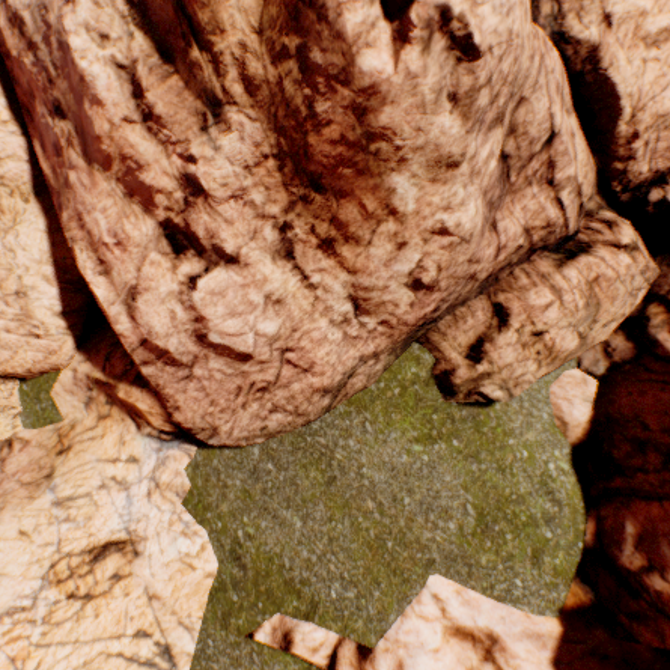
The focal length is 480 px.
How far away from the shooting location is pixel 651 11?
5.07m

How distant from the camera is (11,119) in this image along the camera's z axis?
257 inches

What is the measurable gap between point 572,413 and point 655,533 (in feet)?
5.07

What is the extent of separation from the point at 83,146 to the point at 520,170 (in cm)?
489

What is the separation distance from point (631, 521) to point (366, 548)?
317cm

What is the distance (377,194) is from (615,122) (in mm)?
3155

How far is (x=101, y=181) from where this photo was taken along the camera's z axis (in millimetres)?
5331

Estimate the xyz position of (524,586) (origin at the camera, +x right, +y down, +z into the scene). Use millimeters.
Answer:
(2322, 3078, 6018)

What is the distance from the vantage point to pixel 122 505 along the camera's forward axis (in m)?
6.81

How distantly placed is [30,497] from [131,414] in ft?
5.49

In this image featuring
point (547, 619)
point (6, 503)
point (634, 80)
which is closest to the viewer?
point (634, 80)

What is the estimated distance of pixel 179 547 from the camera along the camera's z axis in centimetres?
687

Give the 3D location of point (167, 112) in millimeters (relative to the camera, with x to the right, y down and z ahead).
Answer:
(-1671, -2228, 4733)

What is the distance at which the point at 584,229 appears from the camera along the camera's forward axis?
6.22 m

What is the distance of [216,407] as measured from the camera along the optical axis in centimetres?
642

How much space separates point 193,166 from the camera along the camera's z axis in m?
4.82

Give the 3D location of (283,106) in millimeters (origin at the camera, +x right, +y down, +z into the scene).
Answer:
(-463, -2055, 4266)

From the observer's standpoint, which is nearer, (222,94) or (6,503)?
(222,94)

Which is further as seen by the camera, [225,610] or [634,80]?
[225,610]

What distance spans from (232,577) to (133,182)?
5.40m

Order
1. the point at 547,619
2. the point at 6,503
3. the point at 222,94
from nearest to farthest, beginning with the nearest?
1. the point at 222,94
2. the point at 547,619
3. the point at 6,503

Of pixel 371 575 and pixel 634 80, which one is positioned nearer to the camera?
pixel 634 80

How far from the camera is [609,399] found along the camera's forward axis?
6146 millimetres
